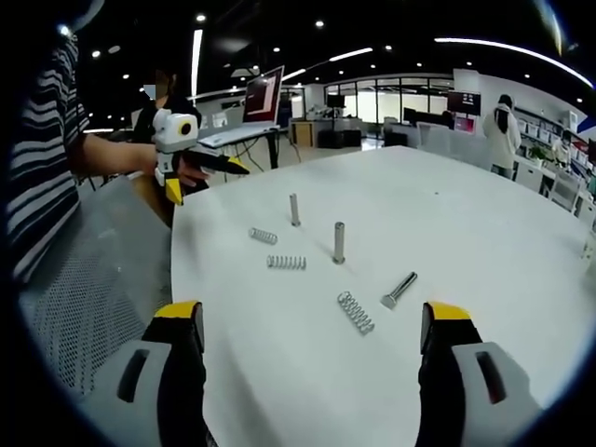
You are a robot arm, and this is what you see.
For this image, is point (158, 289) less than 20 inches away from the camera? Yes
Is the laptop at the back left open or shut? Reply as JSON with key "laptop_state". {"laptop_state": "open"}
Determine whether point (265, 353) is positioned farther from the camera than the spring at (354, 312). No
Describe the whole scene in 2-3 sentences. A white table holds a few loose metal springs and bolts, with a pair of yellow-tipped gripper fingers in the foreground. On the left, someone in a striped top sits by the table near a white device with yellow tips, with a laptop behind. The background is an office with a dark ceiling, strip lights, and another person standing on the right.
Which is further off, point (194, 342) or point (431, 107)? point (431, 107)
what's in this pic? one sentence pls A wide-angle view from between two gripper fingers shows metal springs and bolts scattered on a white table in an office.
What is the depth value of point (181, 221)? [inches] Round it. 16
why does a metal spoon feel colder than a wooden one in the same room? Metal conducts heat away from your hand faster than wood does.
